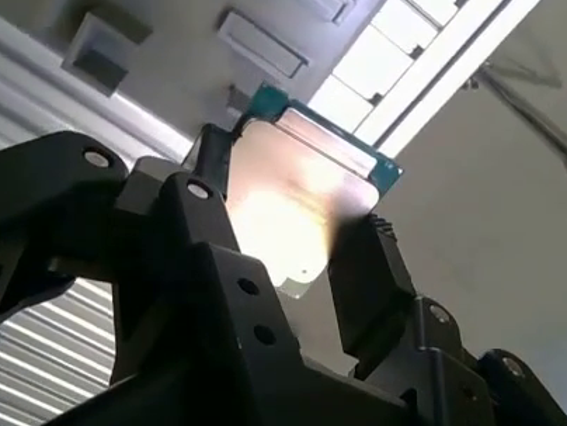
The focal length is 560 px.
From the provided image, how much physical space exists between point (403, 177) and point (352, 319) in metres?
1.221

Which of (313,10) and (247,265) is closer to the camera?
(247,265)

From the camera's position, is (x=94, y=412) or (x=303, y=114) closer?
(x=94, y=412)

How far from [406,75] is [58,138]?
0.993ft

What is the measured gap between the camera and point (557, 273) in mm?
1474

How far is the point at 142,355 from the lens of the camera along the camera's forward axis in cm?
8.8

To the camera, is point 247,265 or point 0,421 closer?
point 247,265

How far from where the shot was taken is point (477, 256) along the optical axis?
4.728ft

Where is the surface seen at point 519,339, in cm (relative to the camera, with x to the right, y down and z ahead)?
(68.2, 36.5, 160.3)

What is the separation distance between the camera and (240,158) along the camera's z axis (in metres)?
0.141

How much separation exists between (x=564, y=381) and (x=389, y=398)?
188.6cm

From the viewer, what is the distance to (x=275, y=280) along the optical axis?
16.0cm

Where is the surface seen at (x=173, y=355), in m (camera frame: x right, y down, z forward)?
(-0.016, 0.021, 0.082)

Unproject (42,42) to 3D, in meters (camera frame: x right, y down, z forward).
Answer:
(-0.154, -0.109, 0.351)

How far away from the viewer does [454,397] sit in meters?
0.087

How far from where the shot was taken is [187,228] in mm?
94

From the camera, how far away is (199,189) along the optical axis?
110 millimetres

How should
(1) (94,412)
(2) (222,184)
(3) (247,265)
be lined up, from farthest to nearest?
(2) (222,184) → (3) (247,265) → (1) (94,412)

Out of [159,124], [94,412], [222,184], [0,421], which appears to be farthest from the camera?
[0,421]

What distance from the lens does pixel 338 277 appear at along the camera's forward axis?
0.151 meters

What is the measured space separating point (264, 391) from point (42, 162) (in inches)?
2.24

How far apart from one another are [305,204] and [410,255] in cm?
133.4

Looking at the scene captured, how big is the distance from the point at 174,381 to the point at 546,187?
1420mm
